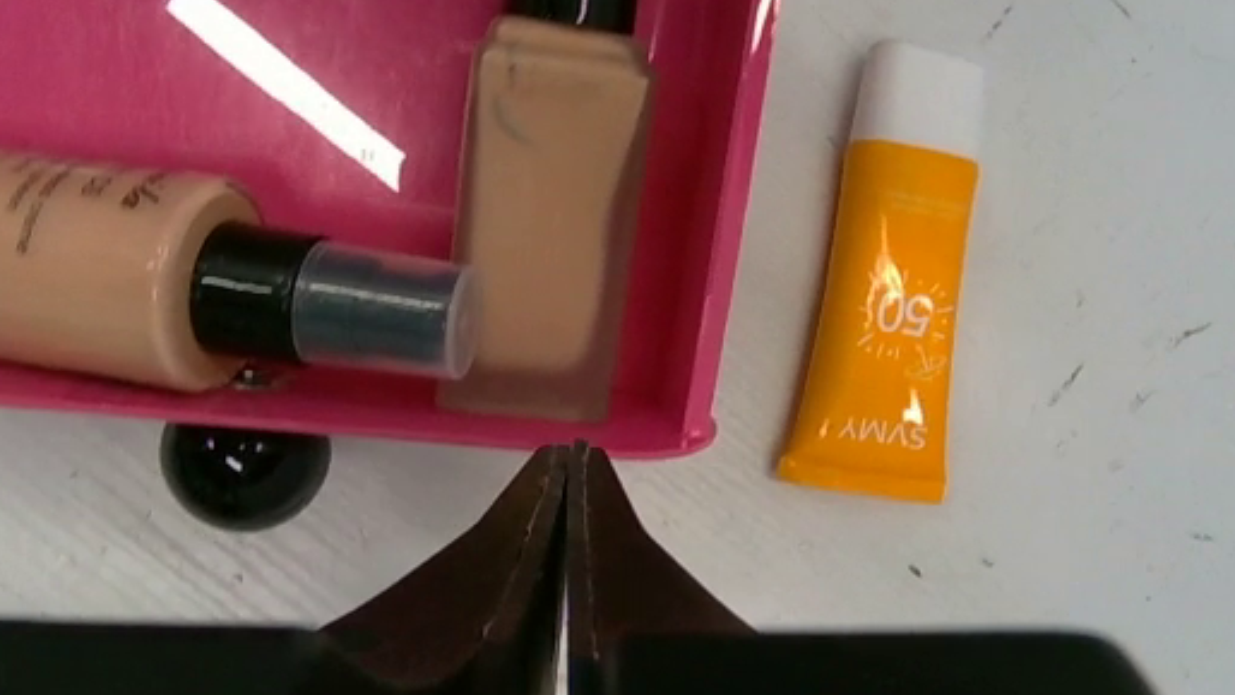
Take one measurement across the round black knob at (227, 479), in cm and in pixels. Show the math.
True size ~ 2.7 cm
Opposite edges: (164, 474), (320, 487)
Apparent size = sqrt((320 - 164)**2 + (487 - 474)**2) = 157 px
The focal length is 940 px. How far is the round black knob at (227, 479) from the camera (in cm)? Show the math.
Depth = focal length * true size / apparent size = 940 * 2.7 / 157 = 16.2 cm
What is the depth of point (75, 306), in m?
0.144
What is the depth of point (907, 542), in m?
0.257
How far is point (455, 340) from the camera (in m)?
0.151
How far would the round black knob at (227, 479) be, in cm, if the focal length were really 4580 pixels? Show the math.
Depth = focal length * true size / apparent size = 4580 * 2.7 / 157 = 78.8 cm
